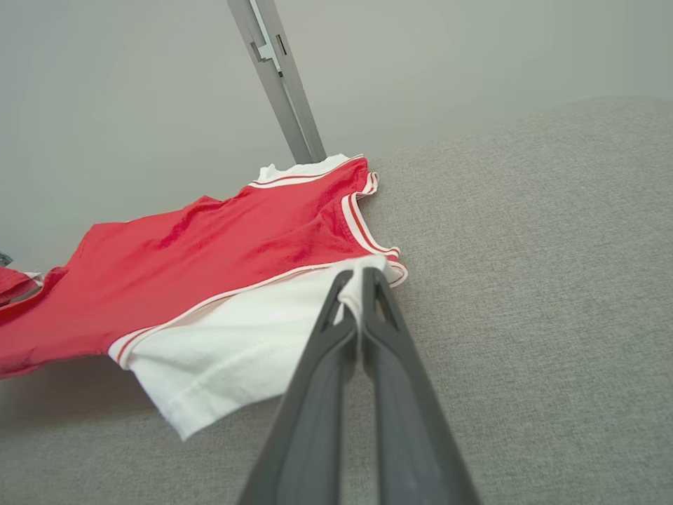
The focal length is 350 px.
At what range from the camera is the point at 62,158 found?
2.735 ft

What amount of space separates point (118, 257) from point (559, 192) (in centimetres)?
47.0

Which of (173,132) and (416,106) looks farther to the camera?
(173,132)

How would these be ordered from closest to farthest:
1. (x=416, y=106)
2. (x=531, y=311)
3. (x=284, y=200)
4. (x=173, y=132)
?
(x=531, y=311), (x=284, y=200), (x=416, y=106), (x=173, y=132)

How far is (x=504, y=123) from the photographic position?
43.7cm

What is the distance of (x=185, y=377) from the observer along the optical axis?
0.145 metres

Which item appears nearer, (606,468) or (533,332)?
(606,468)

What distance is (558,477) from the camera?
161 mm

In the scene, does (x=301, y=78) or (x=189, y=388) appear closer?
(x=189, y=388)

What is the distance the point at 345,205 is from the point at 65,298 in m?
0.321

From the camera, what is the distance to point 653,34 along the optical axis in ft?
1.924

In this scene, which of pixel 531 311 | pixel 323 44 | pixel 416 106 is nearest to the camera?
pixel 531 311

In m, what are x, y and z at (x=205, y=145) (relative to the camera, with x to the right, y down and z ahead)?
(-0.299, -0.244, 0.795)

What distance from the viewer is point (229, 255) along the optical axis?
0.332 m

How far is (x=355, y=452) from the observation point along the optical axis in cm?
19.3

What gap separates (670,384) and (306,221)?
285 mm

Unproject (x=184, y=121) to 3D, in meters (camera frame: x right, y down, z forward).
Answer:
(-0.332, -0.287, 0.762)

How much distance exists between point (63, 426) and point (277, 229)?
23.9 cm

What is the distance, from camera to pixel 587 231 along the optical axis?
25.7 centimetres

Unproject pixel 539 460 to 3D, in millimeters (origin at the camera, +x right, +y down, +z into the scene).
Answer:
(103, 105, 169)

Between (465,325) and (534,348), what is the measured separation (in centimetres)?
4.3

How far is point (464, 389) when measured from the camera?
20.4cm
